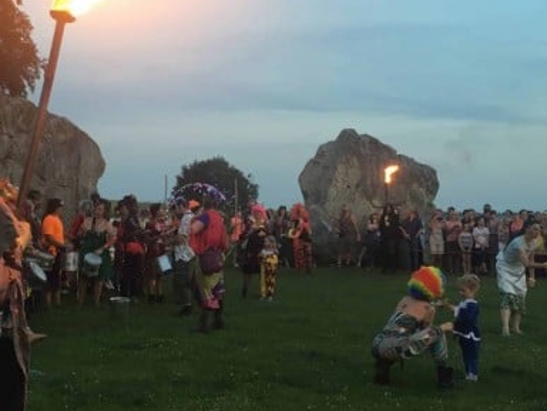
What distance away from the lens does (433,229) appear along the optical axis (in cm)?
2799

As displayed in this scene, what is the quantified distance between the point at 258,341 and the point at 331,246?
18.2 m

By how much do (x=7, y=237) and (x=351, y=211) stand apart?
29065 millimetres

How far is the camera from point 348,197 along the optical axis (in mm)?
32668

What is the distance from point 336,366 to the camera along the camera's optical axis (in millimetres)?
10886

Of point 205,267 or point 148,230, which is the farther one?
point 148,230

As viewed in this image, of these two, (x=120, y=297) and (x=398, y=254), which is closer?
(x=120, y=297)

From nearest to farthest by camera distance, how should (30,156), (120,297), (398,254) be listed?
1. (30,156)
2. (120,297)
3. (398,254)

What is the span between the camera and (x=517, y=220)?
25.1 metres

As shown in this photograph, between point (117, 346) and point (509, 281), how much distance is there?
6.38 metres

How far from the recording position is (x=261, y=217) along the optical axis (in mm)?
20563

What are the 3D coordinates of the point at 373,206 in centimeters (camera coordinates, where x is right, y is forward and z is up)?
(385, 3290, -2)

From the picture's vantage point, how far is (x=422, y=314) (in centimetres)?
1011

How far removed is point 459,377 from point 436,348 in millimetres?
923

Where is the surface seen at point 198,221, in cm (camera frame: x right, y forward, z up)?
(-122, 1379, -27)

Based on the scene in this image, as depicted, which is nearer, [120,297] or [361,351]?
[361,351]

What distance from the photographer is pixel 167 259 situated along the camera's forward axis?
648 inches

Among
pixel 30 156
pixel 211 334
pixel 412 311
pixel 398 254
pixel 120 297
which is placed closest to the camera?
pixel 30 156

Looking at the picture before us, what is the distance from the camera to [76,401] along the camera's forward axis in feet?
28.1

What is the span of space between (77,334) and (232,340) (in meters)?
2.45

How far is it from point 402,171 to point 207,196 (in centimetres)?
2120

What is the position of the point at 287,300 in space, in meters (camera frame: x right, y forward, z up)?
(0.28, 18.26, -2.02)

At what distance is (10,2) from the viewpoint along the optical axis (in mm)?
30488
